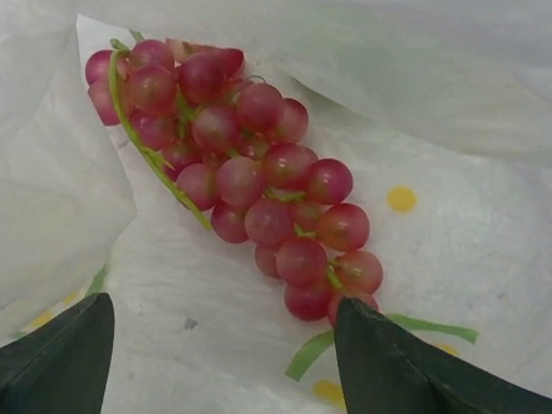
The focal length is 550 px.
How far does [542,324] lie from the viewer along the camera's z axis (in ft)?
0.679

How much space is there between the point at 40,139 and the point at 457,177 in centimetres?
18.2

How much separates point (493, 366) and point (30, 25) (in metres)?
0.258

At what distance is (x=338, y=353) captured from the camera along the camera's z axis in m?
0.149

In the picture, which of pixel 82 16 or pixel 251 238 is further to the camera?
pixel 82 16

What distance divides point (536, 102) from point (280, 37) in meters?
0.110

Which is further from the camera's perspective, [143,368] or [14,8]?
[14,8]

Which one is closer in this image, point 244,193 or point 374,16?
point 244,193

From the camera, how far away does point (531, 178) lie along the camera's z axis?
22.7cm

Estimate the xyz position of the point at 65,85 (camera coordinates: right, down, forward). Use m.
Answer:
(-0.098, -0.056, 0.250)

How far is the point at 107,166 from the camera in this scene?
0.236 metres

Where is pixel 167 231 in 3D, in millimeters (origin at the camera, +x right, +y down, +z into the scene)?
(-46, 10, 226)

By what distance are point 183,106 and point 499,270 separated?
14.0 cm

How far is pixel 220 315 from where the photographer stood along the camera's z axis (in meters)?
0.213

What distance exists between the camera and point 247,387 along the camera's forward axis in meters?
0.203

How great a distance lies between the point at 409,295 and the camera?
213 millimetres

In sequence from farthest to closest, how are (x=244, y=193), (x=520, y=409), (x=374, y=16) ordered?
(x=374, y=16) > (x=244, y=193) > (x=520, y=409)

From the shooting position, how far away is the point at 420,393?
85mm

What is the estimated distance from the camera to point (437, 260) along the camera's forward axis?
0.217m

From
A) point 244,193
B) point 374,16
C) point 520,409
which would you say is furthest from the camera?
point 374,16

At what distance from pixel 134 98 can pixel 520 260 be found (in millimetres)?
164

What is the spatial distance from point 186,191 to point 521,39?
0.154 meters

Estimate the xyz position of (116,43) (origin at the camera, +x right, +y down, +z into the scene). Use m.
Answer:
(-0.070, -0.071, 0.236)
